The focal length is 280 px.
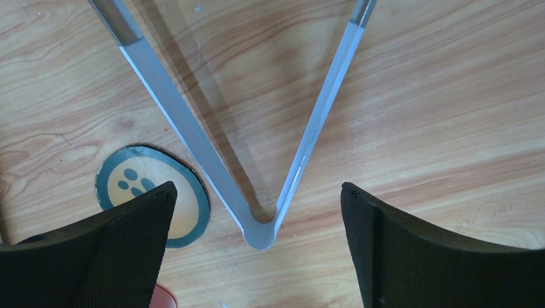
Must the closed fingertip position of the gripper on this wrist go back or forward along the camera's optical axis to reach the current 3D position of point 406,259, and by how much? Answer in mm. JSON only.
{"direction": "back", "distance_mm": 70}

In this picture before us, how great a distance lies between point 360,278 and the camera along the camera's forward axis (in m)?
0.118

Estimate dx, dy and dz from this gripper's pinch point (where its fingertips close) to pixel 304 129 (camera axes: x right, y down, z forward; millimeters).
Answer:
(27, -34, 19)

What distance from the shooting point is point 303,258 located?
223 millimetres

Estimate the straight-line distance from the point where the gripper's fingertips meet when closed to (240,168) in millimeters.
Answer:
39

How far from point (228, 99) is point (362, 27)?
0.081 m

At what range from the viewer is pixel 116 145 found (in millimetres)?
181

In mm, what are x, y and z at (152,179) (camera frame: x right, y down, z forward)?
(-82, 19, 192)

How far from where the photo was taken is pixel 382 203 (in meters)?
0.112

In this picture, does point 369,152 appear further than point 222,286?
No

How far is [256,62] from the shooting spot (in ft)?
0.496

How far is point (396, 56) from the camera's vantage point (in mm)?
145

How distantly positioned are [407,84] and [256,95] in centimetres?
8.5

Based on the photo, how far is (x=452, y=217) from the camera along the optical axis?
19.5cm

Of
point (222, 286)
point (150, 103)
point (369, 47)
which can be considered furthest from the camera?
point (222, 286)

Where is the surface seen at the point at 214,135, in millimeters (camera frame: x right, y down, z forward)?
(-35, -11, 174)

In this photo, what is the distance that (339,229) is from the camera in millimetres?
206

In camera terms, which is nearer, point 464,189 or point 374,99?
point 374,99

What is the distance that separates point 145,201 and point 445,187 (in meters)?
0.182

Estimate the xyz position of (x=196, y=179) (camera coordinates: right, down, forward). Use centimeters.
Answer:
(-5.0, 1.8, 18.9)

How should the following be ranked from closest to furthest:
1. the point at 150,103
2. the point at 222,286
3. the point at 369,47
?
the point at 369,47, the point at 150,103, the point at 222,286

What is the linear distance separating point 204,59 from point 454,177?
173 millimetres

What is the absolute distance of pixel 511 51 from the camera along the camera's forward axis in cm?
14.1

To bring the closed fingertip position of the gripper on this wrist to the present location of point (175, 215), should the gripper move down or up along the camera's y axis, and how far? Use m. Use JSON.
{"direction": "down", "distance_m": 0.028}

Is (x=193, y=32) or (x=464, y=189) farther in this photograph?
(x=464, y=189)

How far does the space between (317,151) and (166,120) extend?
0.096 m

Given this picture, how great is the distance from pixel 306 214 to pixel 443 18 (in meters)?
0.142
